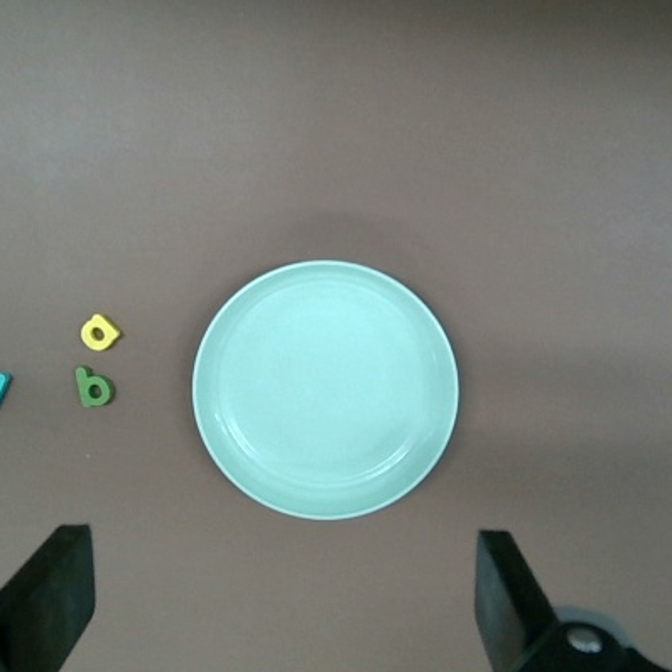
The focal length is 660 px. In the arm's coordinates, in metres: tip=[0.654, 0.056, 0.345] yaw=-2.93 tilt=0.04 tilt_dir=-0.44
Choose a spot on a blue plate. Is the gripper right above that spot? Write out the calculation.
Blue plate: pixel (326, 370)
Going straight down, the gripper lands at: (330, 344)
Gap right in the image ≈ -0.003 m
Gap up in the image ≈ -0.020 m
Image right, in the arm's axes = (cos(yaw), sin(yaw)) = (cos(-2.93), sin(-2.93)) = (-0.978, -0.210)
Image up, in the arm's axes = (-sin(yaw), cos(yaw)) = (0.210, -0.978)
Move = gap right × image right + gap up × image up = -0.003 × (-0.978, -0.210) + (-0.020) × (0.210, -0.978) = (-0.001, 0.020) m
Target = tip + move = (0.654, 0.056) + (-0.001, 0.020) = (0.653, 0.076) m
Length of the move = √((-0.001)² + 0.020²) = 0.02002 m
Lined up (within 0.02 m)? 0.02002 ≥ 0.02, so no
